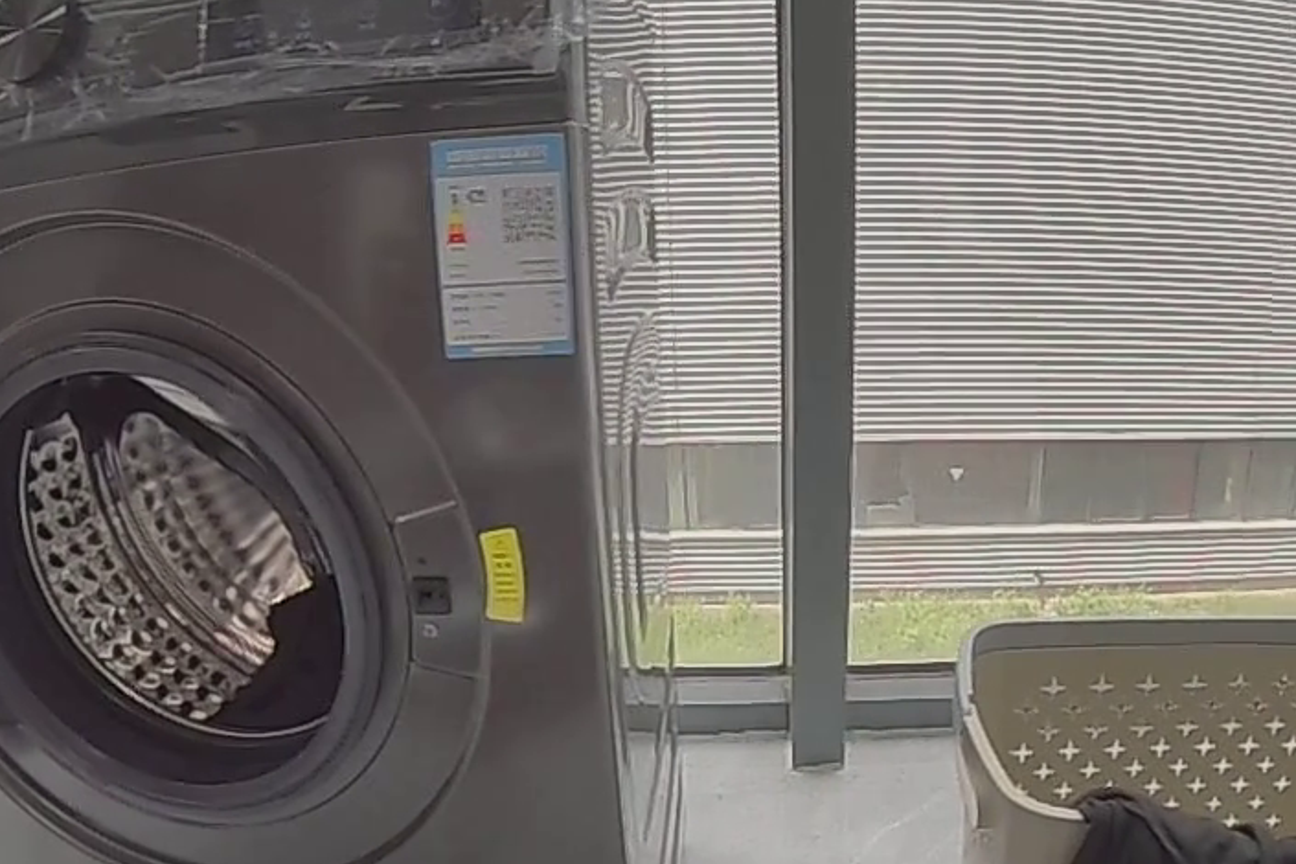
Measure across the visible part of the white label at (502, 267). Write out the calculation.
Actual size ≈ 10.9 cm
Edges: (497, 139), (506, 356)
Size in pixels = √((506 - 497)² + (356 - 139)²) = 217 px
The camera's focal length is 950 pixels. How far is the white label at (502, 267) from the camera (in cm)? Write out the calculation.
Depth = focal length · actual size / size in pixels = 950 · 10.9 / 217 = 47.7 cm
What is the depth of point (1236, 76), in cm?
101.8
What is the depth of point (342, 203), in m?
0.453
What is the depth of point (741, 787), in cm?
113.9
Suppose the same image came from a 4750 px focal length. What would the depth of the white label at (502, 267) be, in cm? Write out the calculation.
Depth = focal length · actual size / size in pixels = 4750 · 10.9 / 217 = 238.6 cm
